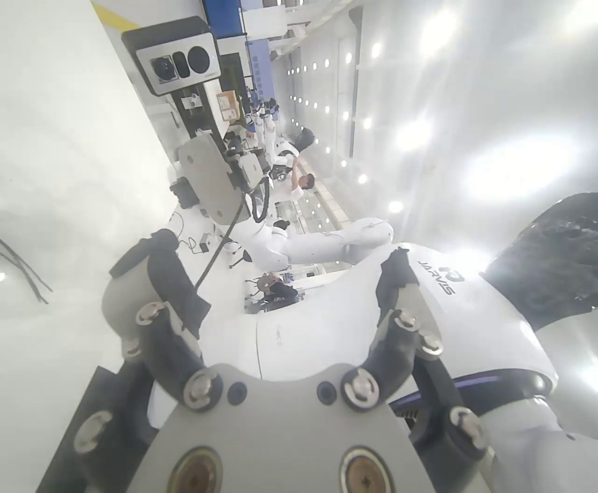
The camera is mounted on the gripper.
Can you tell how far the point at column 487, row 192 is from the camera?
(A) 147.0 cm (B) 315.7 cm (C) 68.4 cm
(B) 315.7 cm
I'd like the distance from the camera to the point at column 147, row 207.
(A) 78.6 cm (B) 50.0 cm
(B) 50.0 cm
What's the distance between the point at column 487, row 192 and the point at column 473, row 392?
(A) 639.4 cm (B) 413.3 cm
(B) 413.3 cm
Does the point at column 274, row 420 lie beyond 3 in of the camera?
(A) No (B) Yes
(A) No
